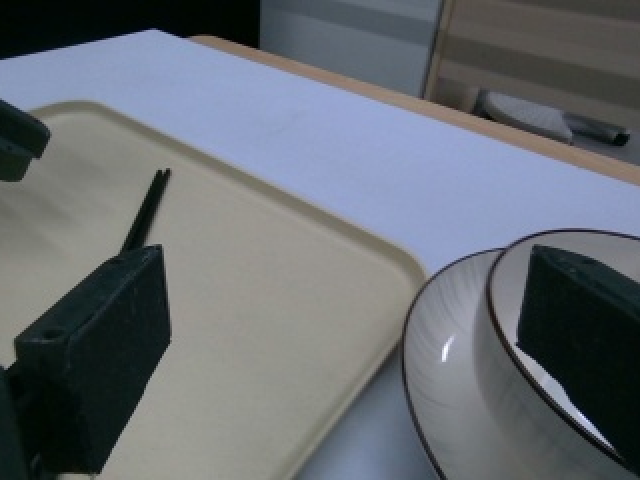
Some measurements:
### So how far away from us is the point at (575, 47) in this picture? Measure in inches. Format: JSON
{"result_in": 46.7}

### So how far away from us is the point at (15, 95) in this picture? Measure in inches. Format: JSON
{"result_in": 16.9}

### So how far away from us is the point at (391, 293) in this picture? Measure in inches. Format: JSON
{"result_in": 9.6}

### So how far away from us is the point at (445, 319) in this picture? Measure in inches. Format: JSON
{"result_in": 8.1}

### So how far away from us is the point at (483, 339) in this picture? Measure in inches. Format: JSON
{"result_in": 6.0}

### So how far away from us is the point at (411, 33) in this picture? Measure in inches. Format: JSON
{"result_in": 53.8}

